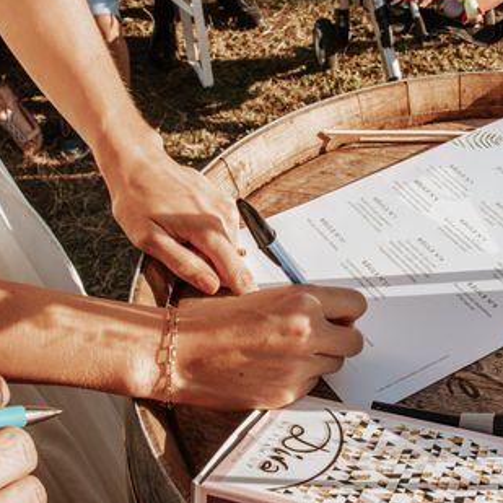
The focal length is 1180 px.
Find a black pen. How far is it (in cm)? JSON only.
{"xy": [269, 241], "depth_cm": 77.0}
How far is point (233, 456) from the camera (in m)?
0.585
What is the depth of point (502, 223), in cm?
80.1
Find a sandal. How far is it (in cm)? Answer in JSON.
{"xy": [17, 121], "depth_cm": 181.6}
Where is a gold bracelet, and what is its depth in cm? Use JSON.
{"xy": [166, 357], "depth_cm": 65.8}
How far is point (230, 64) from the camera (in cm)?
212.6
